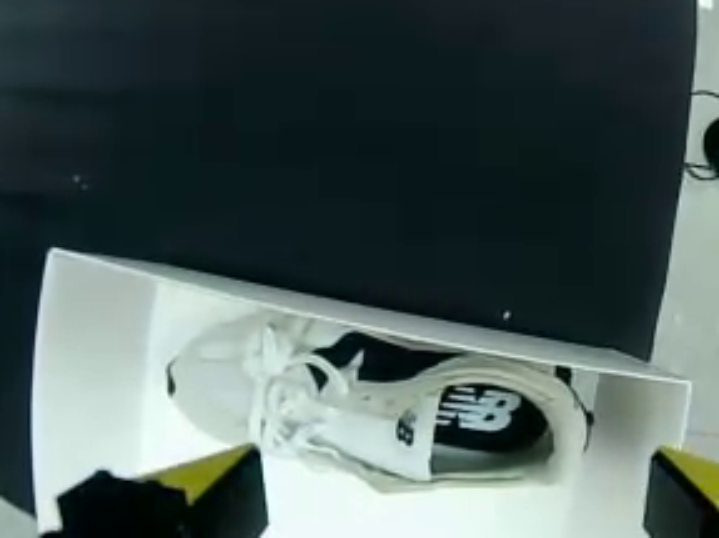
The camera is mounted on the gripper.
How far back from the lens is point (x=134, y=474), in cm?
40.9
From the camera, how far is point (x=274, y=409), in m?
0.320
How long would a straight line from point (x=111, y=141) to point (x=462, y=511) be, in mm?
437
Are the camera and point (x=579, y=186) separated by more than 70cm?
no
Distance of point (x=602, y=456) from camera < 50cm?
yes
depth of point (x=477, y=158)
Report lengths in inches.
15.2
